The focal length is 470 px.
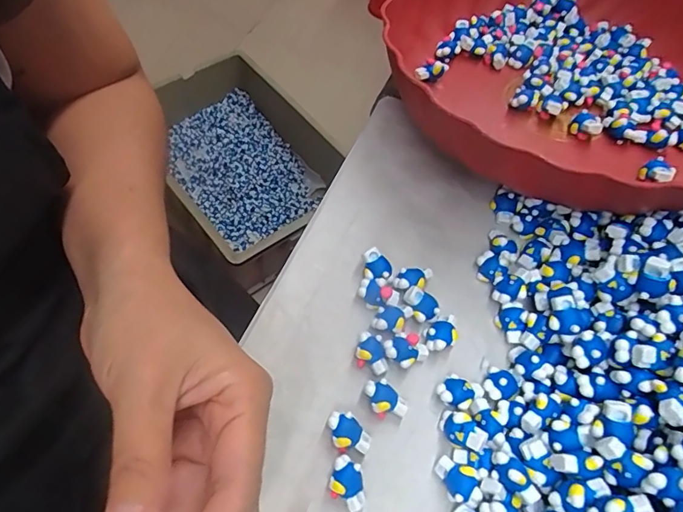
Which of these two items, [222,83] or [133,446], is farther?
[222,83]

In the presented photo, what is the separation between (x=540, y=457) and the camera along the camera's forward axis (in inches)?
8.16

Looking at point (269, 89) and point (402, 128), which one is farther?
point (269, 89)

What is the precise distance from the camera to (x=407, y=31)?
35.1 centimetres

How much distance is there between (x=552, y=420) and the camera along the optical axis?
8.52 inches

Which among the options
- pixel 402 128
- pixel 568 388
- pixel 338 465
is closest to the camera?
pixel 338 465

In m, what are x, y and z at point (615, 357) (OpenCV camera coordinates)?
(0.121, 0.045, 0.219)

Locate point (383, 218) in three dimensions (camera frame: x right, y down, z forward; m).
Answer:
(0.025, -0.023, 0.289)

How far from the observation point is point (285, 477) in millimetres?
209

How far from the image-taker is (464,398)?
8.99 inches

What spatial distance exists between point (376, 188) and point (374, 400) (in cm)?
13.5

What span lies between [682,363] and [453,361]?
93 mm

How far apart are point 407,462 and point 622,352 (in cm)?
10.7

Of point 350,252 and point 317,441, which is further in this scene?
point 350,252

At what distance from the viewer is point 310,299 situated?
0.257m

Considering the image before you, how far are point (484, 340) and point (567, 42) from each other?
0.246 metres

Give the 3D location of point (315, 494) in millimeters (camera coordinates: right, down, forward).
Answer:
(-12, 106, 208)

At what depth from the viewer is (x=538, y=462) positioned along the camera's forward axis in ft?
0.676

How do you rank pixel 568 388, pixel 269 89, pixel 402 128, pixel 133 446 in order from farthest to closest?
pixel 269 89
pixel 402 128
pixel 568 388
pixel 133 446

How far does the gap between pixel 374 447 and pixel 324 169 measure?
0.973m

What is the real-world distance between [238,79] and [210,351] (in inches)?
46.45

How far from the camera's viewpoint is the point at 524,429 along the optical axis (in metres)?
0.221

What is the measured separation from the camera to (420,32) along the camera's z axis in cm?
35.7
